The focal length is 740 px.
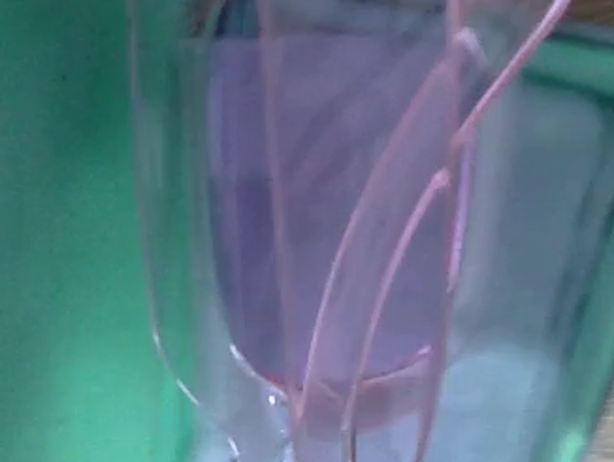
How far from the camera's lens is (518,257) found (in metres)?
0.110

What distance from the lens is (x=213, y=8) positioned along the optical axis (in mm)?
120

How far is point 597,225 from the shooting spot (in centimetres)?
10.7

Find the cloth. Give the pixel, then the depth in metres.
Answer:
(533, 366), 0.113 metres

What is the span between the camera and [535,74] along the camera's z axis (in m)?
0.103

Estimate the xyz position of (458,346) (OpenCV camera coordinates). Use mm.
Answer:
(24, 18, 115)

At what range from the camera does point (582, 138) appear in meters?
0.104

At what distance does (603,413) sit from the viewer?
0.116 meters

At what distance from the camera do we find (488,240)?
4.34 inches

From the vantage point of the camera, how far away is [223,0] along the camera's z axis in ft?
0.390

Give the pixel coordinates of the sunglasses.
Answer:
[326, 197]
